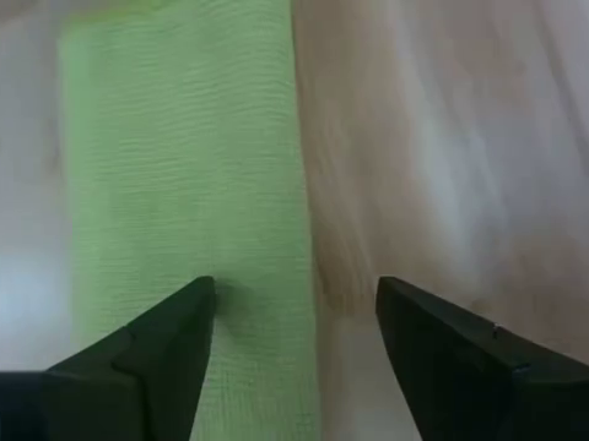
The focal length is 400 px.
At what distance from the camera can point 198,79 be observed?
0.416ft

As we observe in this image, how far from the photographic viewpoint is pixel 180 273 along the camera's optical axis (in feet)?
0.414

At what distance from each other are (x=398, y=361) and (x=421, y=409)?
0.012 metres

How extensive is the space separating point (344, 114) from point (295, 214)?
1.39 inches

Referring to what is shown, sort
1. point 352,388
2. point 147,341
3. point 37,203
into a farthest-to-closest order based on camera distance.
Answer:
point 37,203 > point 352,388 > point 147,341

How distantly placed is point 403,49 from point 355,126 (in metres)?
0.027

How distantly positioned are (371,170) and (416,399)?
65 mm

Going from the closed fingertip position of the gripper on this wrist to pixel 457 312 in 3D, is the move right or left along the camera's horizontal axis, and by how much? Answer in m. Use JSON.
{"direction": "right", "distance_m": 0.033}

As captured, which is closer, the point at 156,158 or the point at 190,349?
the point at 190,349

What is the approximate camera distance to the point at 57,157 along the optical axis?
0.148m

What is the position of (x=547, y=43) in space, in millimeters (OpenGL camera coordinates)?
(70, 49, -117)

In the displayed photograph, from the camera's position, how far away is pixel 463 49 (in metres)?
0.122

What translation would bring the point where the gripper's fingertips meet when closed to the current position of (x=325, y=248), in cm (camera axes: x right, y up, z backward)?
(0.9, 1.0, -1.6)

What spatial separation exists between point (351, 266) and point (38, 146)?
130 mm

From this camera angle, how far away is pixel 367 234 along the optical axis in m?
0.123

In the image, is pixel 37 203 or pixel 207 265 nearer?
pixel 207 265

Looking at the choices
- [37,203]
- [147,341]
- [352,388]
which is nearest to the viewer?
[147,341]

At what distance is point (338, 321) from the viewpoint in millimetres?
123

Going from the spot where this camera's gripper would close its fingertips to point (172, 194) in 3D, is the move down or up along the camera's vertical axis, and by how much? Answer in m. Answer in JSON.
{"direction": "up", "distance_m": 0.028}

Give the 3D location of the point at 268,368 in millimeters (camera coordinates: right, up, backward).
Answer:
(-8, -45, -121)

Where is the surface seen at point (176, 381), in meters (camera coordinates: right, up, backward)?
(-0.022, -0.029, -0.071)

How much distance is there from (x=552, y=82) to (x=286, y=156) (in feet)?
0.250

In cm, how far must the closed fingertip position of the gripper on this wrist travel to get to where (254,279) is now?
1.8

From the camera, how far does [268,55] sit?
0.124 meters

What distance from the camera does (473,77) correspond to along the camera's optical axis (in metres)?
0.121

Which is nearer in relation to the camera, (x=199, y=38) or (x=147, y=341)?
(x=147, y=341)

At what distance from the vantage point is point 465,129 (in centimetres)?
12.0
